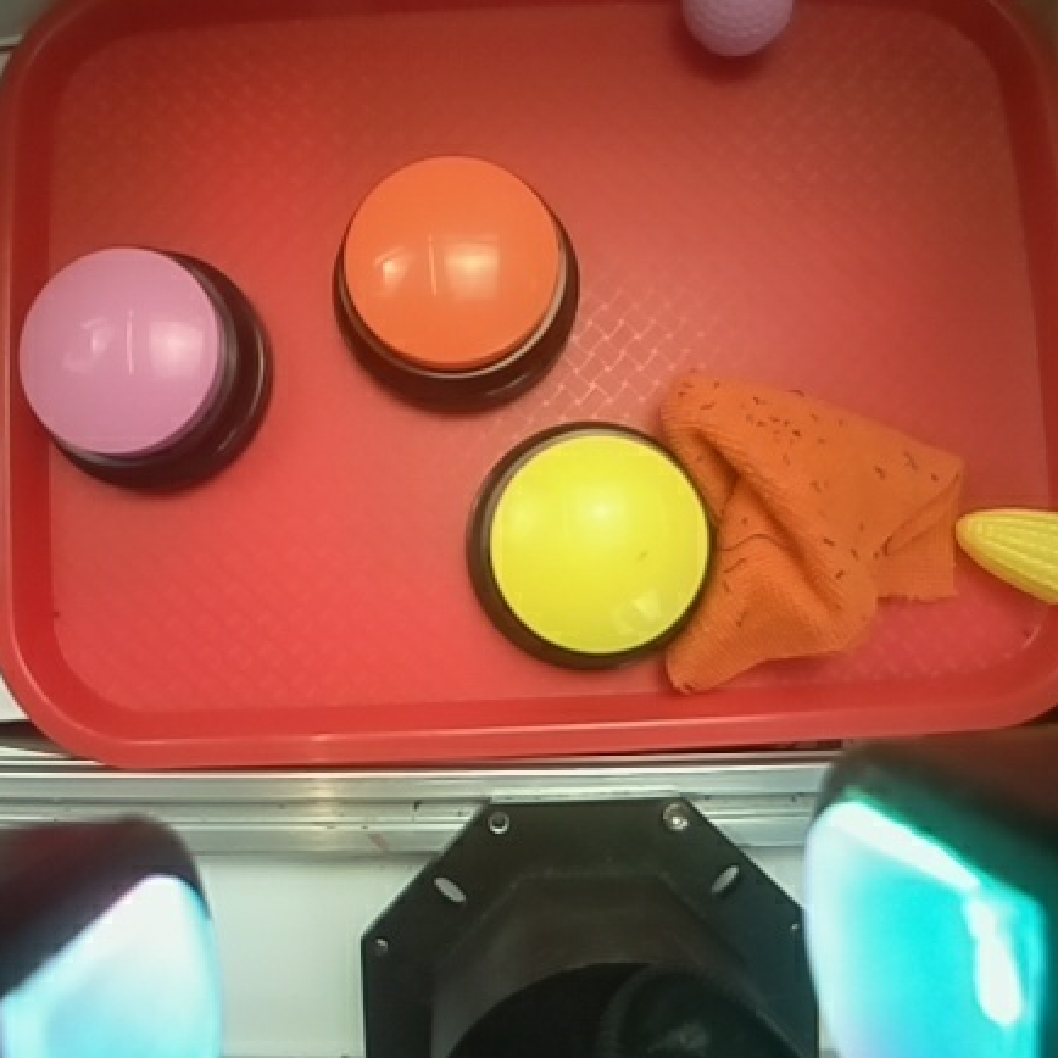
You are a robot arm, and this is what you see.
Operator: What would you say the width of the yellow dome button is?
Robot: 7.8 cm
Operator: How far into the scene is the yellow dome button, counting from the camera?
Robot: 25.6 cm
Operator: Where along the depth axis is the crumpled orange cloth, counting from the camera?
Robot: 24.9 cm
